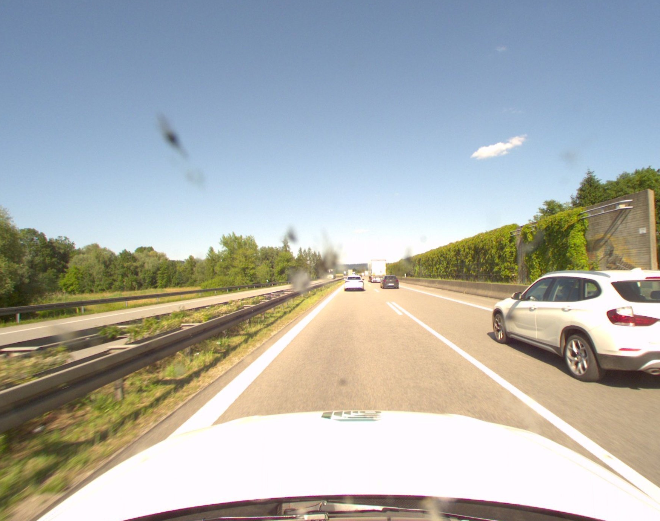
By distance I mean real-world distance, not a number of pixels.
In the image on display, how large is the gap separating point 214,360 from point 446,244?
122 feet

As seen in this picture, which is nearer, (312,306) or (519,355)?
(519,355)

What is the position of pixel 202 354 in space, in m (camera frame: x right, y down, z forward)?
(-2.28, 1.68, 6.69)

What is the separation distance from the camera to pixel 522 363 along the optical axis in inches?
227

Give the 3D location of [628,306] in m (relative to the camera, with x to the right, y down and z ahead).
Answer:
(3.53, 0.54, 4.14)

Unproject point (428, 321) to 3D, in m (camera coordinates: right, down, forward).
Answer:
(3.10, 1.86, 11.18)

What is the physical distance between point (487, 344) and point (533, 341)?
127 centimetres

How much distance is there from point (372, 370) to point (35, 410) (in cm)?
399

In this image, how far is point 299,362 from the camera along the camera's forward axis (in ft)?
20.6

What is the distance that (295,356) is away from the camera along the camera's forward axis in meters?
6.77

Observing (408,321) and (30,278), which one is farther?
(30,278)

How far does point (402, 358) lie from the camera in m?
6.31

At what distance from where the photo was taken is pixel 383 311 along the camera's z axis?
1452 cm

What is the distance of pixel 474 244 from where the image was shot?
30.0 meters

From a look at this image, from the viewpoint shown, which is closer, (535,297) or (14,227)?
(535,297)

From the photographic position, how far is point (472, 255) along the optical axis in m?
31.0

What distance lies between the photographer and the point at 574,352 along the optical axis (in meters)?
5.03

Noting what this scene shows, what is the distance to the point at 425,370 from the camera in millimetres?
5515

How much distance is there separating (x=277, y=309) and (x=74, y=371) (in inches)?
478

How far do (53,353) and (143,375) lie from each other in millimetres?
1722

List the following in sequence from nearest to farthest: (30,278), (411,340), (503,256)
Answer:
(411,340) → (503,256) → (30,278)

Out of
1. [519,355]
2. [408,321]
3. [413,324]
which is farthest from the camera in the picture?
[408,321]

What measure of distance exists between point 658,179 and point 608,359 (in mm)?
69646
